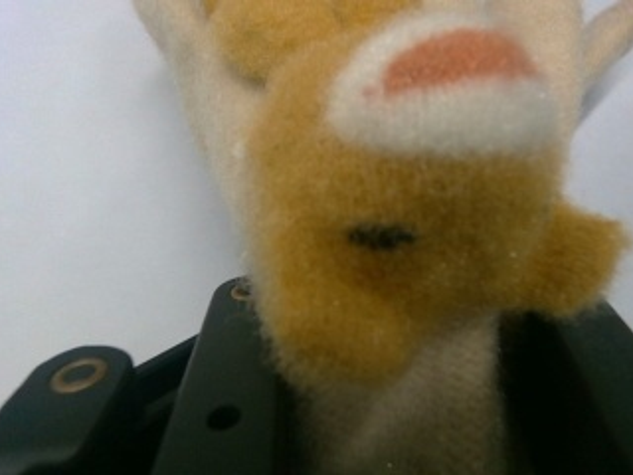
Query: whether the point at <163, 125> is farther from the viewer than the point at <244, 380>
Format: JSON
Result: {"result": true}
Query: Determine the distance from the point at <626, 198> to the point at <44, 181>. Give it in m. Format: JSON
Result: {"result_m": 0.177}
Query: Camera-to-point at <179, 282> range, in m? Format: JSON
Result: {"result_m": 0.127}
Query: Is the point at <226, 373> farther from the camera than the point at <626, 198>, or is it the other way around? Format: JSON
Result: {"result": "point at <626, 198>"}
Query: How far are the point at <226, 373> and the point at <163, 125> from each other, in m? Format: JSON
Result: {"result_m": 0.100}
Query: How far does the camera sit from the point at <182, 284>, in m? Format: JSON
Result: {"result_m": 0.127}
